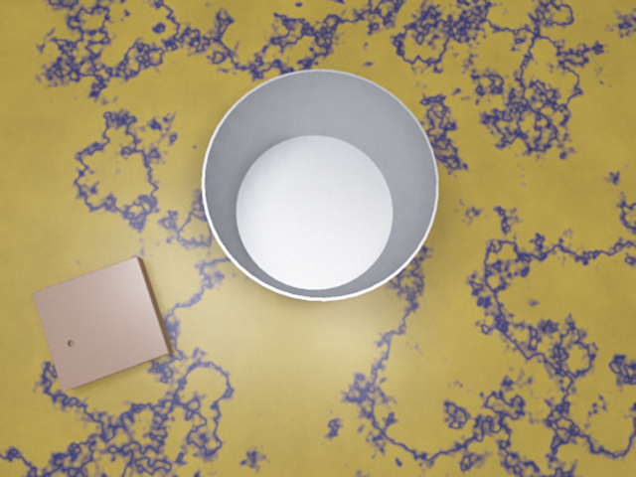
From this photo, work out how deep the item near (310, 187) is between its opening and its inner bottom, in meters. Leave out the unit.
0.097

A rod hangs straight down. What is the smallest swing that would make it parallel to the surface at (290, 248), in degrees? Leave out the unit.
90

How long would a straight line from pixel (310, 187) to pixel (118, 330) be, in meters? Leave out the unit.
0.180

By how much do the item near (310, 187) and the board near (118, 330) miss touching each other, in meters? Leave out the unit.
0.073

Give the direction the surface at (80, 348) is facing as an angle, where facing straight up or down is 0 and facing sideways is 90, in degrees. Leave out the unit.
0

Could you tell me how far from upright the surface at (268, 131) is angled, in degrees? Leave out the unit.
9

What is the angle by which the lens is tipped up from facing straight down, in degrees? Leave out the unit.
9

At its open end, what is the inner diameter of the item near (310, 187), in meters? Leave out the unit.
0.147

